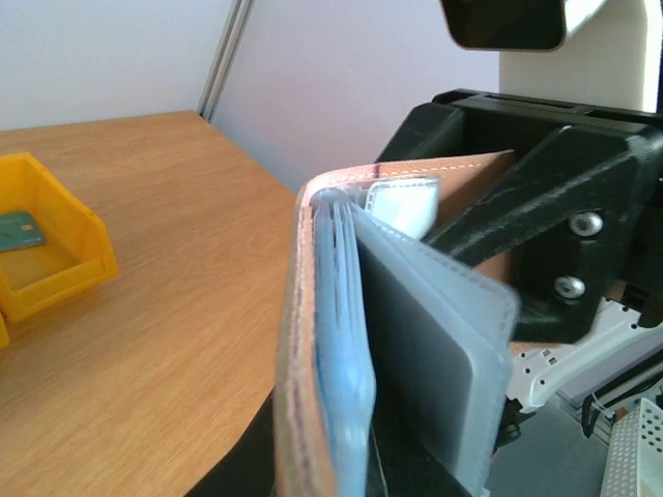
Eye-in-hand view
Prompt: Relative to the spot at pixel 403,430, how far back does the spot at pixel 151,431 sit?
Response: Approximately 13.5 inches.

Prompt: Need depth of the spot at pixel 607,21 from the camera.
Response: Approximately 4.6 inches.

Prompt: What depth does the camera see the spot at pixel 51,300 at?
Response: Approximately 16.7 inches.

